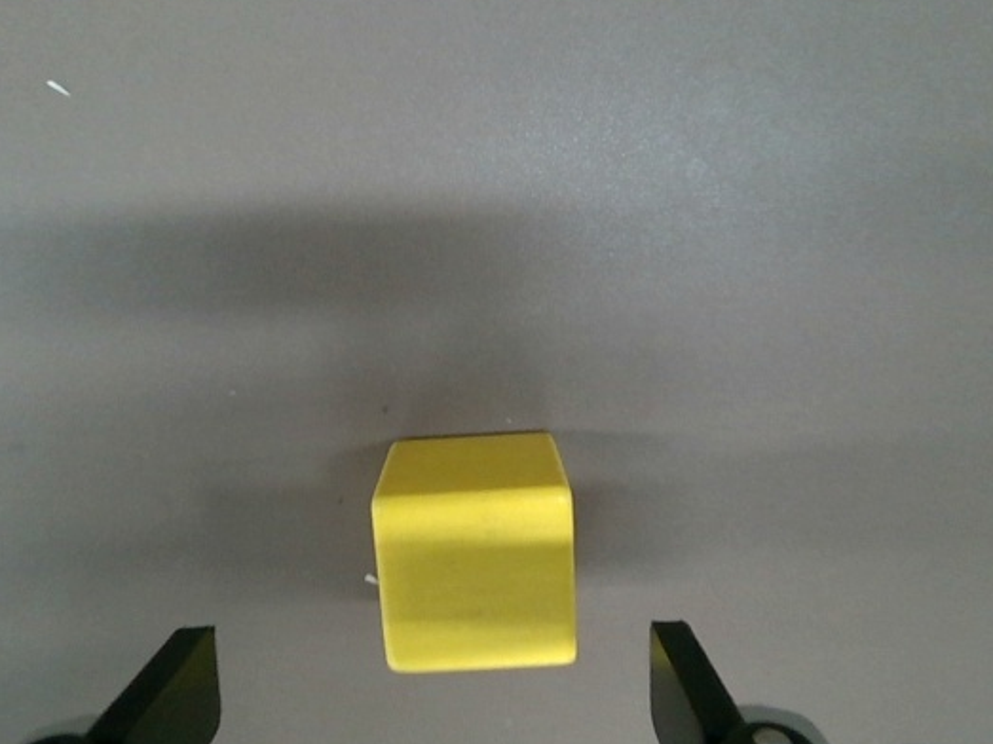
| grip width for the small yellow cube | 5.0 centimetres |
| the small yellow cube z distance from camera | 18.3 centimetres |
